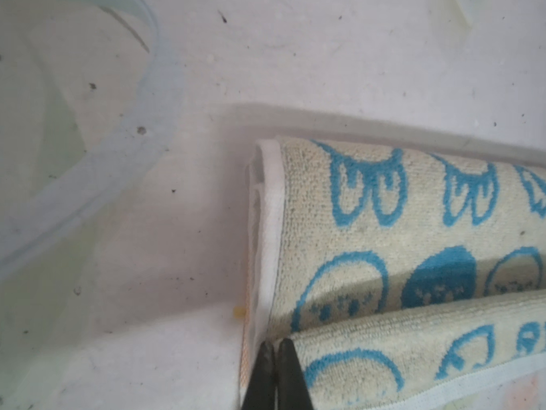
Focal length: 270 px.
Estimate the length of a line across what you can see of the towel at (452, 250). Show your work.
Real size ≈ 13.1 cm
Endpoints: (446, 401), (456, 156)
Size in the image = √((456 - 446)² + (401 - 156)²) = 245 px
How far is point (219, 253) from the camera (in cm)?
11.2
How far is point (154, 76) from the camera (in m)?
0.098
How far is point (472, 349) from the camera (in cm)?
13.0
